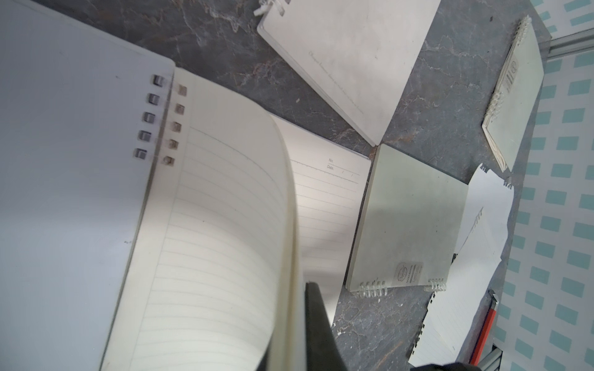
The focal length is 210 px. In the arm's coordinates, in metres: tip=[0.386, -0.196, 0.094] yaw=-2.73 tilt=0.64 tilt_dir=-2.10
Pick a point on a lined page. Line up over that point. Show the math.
Lined page: pixel (195, 317)
Spot straight below the gripper: (249, 241)
Gap right in the image ≈ -0.039 m
Gap up in the image ≈ -0.043 m
Image right, in the arm's axes = (cos(yaw), sin(yaw)) = (cos(-2.73), sin(-2.73)) = (-0.916, -0.400)
Image up, in the arm's axes = (-sin(yaw), cos(yaw)) = (0.400, -0.916)
Move = gap right × image right + gap up × image up = -0.039 × (-0.916, -0.400) + (-0.043) × (0.400, -0.916) = (0.019, 0.055) m
Target = tip + move = (0.386, -0.196) + (0.019, 0.055) = (0.405, -0.141) m
Distance to move = √(0.019² + 0.055²) = 0.058 m
Lined up to begin with (within 0.02 m)? 0.058 ≥ 0.02, so no
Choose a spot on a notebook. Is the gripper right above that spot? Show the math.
Notebook: pixel (343, 43)
Spot straight below the gripper: (249, 241)
Gap right in the image ≈ 0.087 m
Gap up in the image ≈ 0.153 m
Image right, in the arm's axes = (cos(yaw), sin(yaw)) = (cos(-2.73), sin(-2.73)) = (-0.916, -0.400)
Image up, in the arm's axes = (-sin(yaw), cos(yaw)) = (0.400, -0.916)
Move = gap right × image right + gap up × image up = 0.087 × (-0.916, -0.400) + 0.153 × (0.400, -0.916) = (-0.018, -0.175) m
Target = tip + move = (0.386, -0.196) + (-0.018, -0.175) = (0.368, -0.371) m
Distance to move = √((-0.018)² + (-0.175)²) = 0.176 m
Lined up (within 0.02 m)? 0.176 ≥ 0.02, so no
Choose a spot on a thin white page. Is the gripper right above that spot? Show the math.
Thin white page: pixel (331, 170)
Spot straight below the gripper: (249, 241)
Gap right in the image ≈ 0.081 m
Gap up in the image ≈ 0.048 m
Image right, in the arm's axes = (cos(yaw), sin(yaw)) = (cos(-2.73), sin(-2.73)) = (-0.916, -0.400)
Image up, in the arm's axes = (-sin(yaw), cos(yaw)) = (0.400, -0.916)
Move = gap right × image right + gap up × image up = 0.081 × (-0.916, -0.400) + 0.048 × (0.400, -0.916) = (-0.055, -0.076) m
Target = tip + move = (0.386, -0.196) + (-0.055, -0.076) = (0.331, -0.272) m
Distance to move = √((-0.055)² + (-0.076)²) = 0.094 m
Lined up (within 0.02 m)? 0.094 ≥ 0.02, so no
